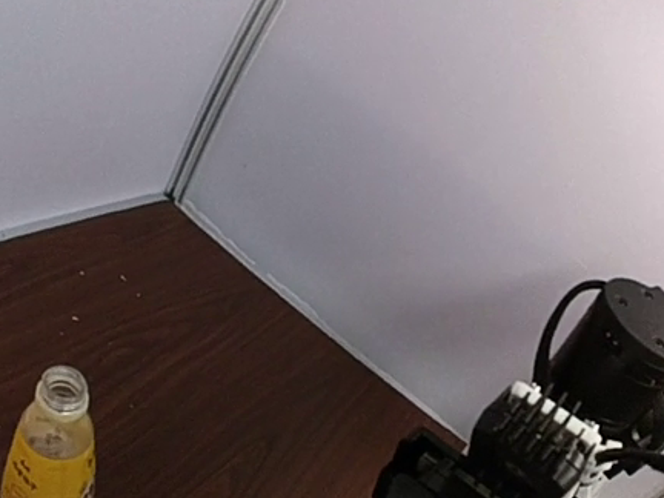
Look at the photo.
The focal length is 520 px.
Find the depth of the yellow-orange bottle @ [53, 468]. Depth: 10.1 in.
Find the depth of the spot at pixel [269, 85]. Depth: 32.4 in.
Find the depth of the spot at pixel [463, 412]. Depth: 31.0 in.
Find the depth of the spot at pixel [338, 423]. Depth: 25.6 in.
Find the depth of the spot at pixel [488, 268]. Depth: 28.7 in.
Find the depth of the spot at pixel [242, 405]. Depth: 23.5 in.
